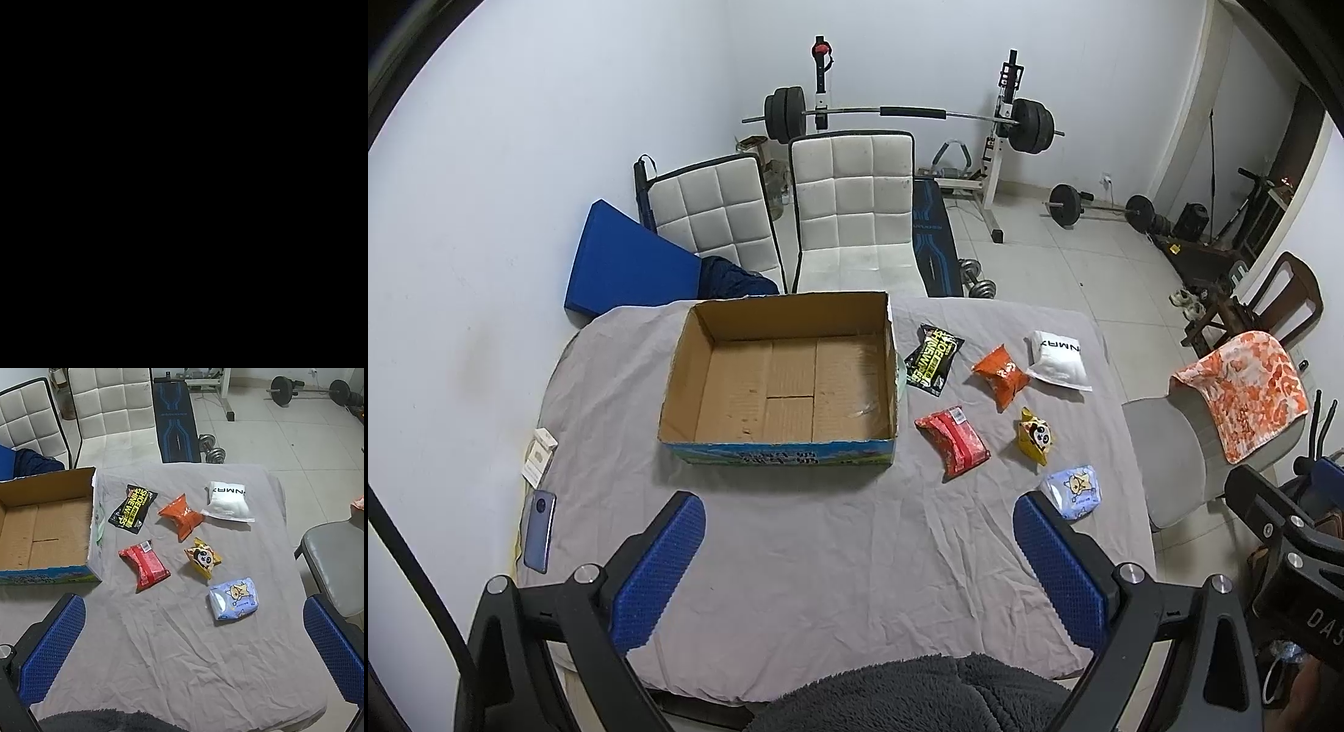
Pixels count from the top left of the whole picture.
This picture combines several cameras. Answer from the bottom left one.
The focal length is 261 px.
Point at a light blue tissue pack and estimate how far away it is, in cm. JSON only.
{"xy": [233, 599], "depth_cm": 51.8}
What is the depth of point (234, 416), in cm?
200.2
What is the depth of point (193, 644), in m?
0.485
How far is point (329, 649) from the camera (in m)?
0.088
